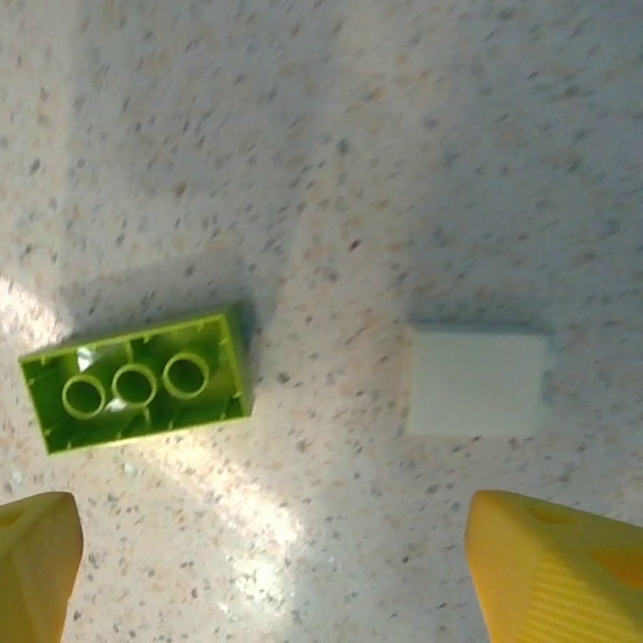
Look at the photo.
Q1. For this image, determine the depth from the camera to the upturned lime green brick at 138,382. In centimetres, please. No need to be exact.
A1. 16

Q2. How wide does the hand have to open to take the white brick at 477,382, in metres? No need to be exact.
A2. 0.04

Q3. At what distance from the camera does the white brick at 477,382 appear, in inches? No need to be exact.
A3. 6

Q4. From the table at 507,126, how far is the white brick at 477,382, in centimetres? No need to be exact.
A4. 8

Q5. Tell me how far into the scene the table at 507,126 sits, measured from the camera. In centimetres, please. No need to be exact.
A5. 16

